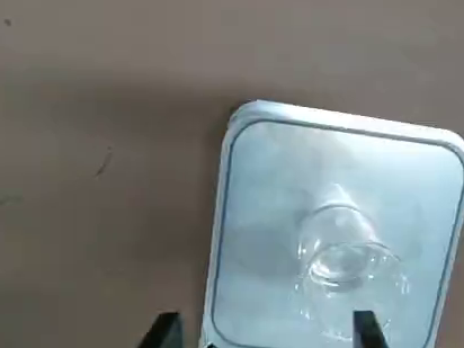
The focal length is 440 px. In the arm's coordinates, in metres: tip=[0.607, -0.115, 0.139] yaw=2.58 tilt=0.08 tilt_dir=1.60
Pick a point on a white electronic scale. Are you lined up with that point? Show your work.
White electronic scale: at (337, 249)
Where the gripper would land: (272, 236)
Error right in the picture ≈ 0.038 m
Error up in the picture ≈ -0.009 m
Picture right, in the arm's axes = (cos(yaw), sin(yaw)) = (cos(2.58), sin(2.58)) = (-0.846, 0.533)
Picture up, in the arm's axes = (-sin(yaw), cos(yaw)) = (-0.533, -0.846)
Move = error right · picture right + error up · picture up = 0.038 · (-0.846, 0.533) + (-0.009) · (-0.533, -0.846) = (-0.027, 0.028) m
Goal = tip + move = (0.607, -0.115) + (-0.027, 0.028) = (0.580, -0.087) m
Length of the move = √((-0.027)² + 0.028²) = 0.039 m
Lined up (within 0.02 m)? 0.039 ≥ 0.02, so no
